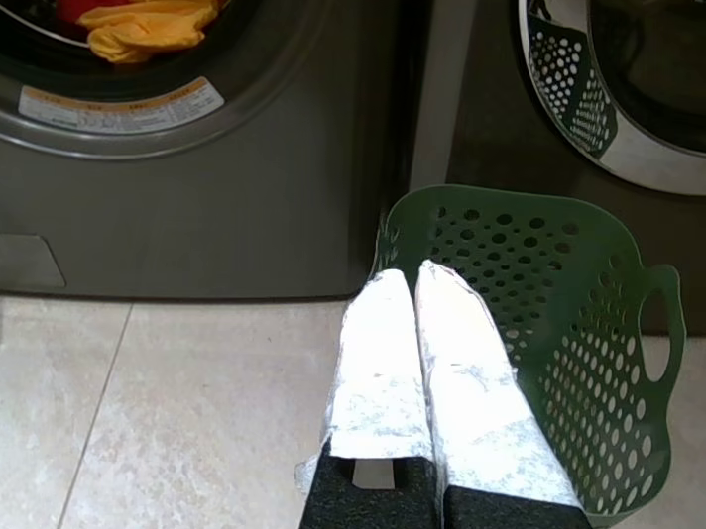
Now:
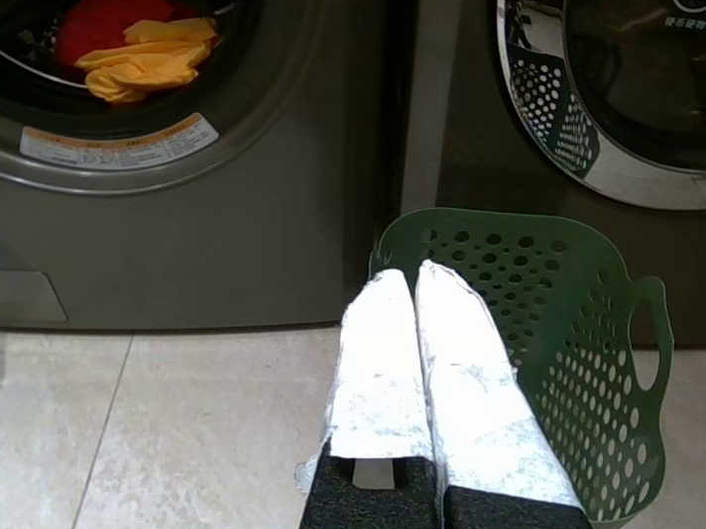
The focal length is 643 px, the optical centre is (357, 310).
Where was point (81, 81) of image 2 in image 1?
[83, 40]
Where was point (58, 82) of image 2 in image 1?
[59, 40]
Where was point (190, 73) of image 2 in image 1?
[197, 35]
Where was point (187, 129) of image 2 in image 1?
[192, 93]
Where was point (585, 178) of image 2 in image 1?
[600, 159]
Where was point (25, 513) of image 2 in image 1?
[20, 480]
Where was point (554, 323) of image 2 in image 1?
[562, 307]
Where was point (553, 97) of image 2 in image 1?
[572, 72]
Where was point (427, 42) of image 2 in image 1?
[445, 10]
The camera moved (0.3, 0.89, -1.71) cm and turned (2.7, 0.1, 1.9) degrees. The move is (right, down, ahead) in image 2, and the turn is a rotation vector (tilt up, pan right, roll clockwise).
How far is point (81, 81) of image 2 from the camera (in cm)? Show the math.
In image 1: (83, 40)
Lens distortion: small
Without the rotation = (83, 40) rotated by (-2.7, -0.1, -1.9) degrees = (78, 84)
Shift in x = 78 - 81 = -3 px, too small to triangulate
Depth ≈ 85.3 cm
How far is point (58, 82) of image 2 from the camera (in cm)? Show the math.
In image 1: (59, 40)
Lens distortion: small
Without the rotation = (59, 40) rotated by (-2.7, -0.1, -1.9) degrees = (55, 85)
Shift in x = 55 - 58 = -3 px, too small to triangulate
Depth ≈ 84.4 cm
